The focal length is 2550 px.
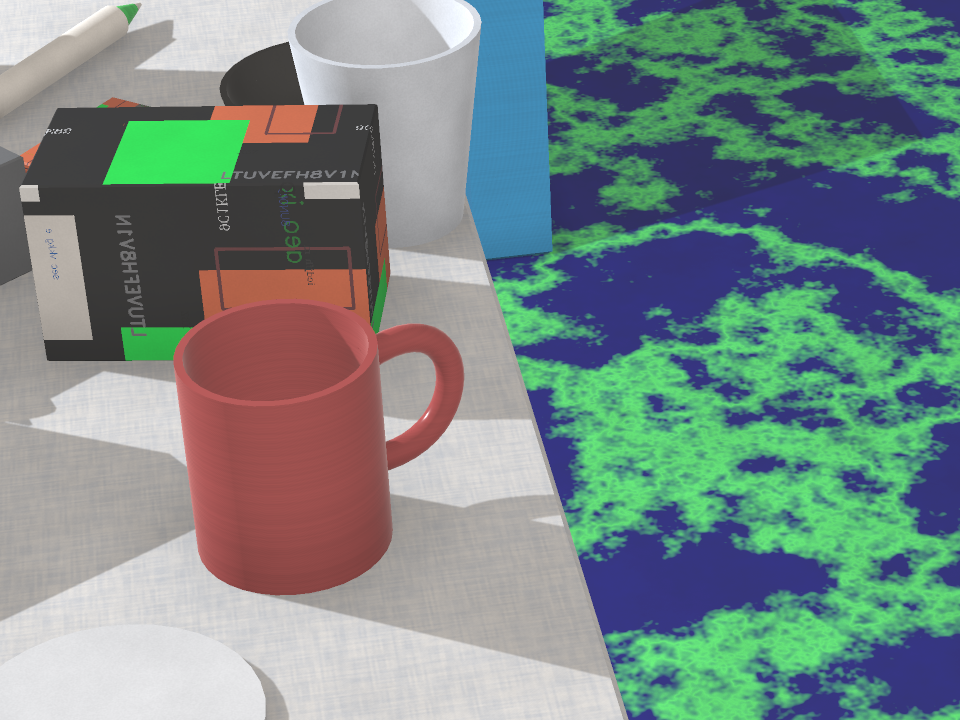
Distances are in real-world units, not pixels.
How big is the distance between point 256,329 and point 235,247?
90mm

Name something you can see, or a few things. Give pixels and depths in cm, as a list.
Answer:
- mug (304,455): 82.3 cm

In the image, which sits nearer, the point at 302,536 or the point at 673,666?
the point at 302,536

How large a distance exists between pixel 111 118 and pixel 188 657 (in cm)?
26.0

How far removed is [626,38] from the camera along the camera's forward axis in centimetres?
292.3

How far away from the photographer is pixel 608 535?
2100 millimetres

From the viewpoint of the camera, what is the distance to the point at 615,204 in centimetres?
258.5

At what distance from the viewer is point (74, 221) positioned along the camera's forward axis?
37.45 inches

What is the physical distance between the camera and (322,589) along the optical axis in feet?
2.795

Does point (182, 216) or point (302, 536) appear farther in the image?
point (182, 216)

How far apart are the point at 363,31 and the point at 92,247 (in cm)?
17.2

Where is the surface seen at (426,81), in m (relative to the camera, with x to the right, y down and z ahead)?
(-0.021, -0.110, 1.002)

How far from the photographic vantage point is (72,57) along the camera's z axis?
1200 mm

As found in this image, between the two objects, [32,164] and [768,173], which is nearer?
[32,164]

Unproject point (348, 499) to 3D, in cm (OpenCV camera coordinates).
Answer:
(-4.3, 4.6, 84.0)

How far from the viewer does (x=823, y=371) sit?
2.298 metres

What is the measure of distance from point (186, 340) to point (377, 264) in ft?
0.508

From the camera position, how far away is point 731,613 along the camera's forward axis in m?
2.003
